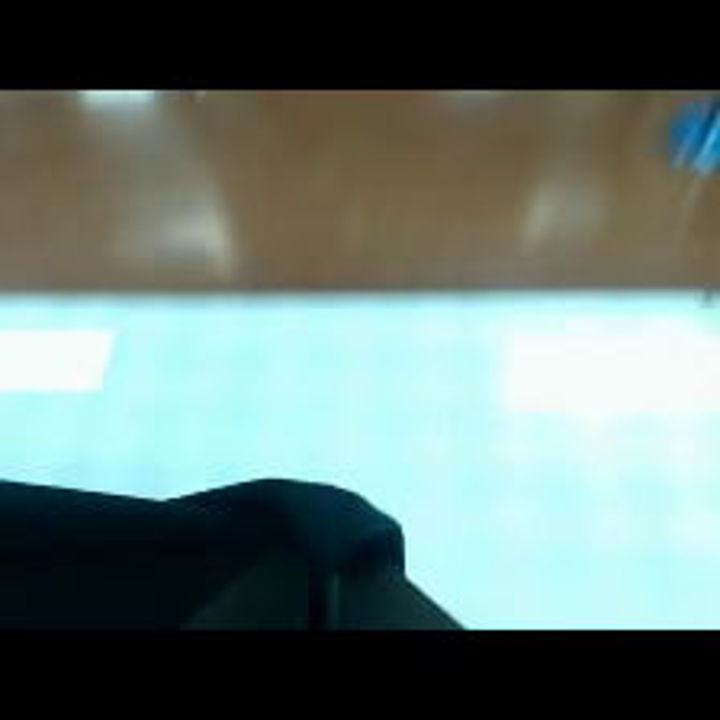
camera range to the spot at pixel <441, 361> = 29 inches
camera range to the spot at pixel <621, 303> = 30 inches
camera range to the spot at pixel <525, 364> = 29 inches
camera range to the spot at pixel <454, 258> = 30 inches
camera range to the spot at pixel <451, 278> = 31 inches
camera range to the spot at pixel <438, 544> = 25 inches
